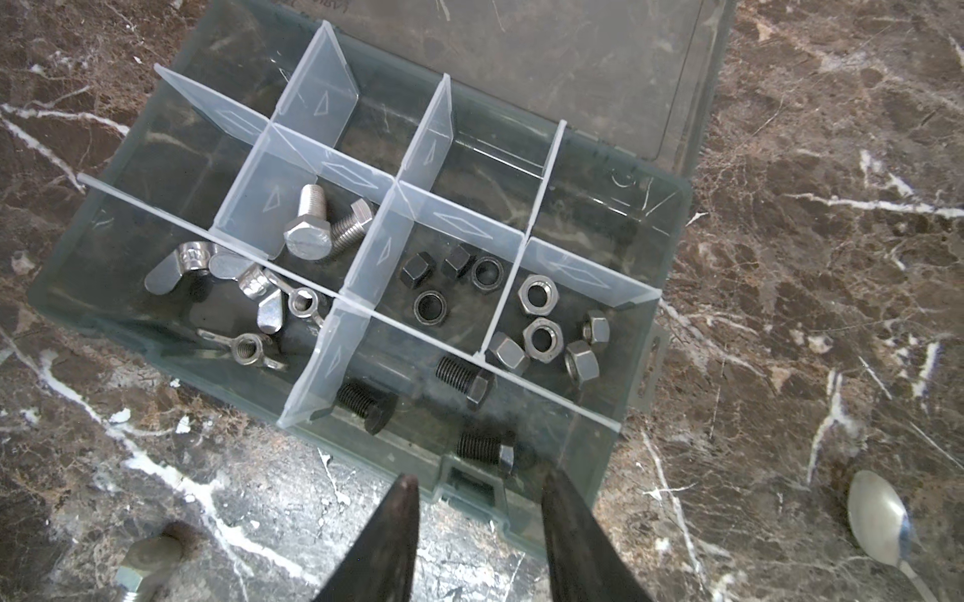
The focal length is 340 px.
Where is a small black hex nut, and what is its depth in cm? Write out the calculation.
Position in the image: (419, 266)
Opposite edges: (403, 283), (430, 256)
Size in pixels = √((430 − 403)² + (283 − 256)²) = 38 px
Physical size ≈ 2.3 cm
Depth = focal length × physical size / size in pixels = 340 × 2.3 / 38 = 20.6 cm
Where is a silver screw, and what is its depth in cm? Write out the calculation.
Position in the image: (349, 229)
Opposite edges: (331, 251), (370, 206)
Size in pixels = √((370 − 331)² + (251 − 206)²) = 60 px
Physical size ≈ 3.7 cm
Depth = focal length × physical size / size in pixels = 340 × 3.7 / 60 = 21.0 cm
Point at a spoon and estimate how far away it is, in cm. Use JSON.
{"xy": [878, 517], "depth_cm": 19.5}
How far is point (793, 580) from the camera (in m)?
0.201
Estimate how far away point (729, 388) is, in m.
0.218
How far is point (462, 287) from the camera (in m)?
0.223
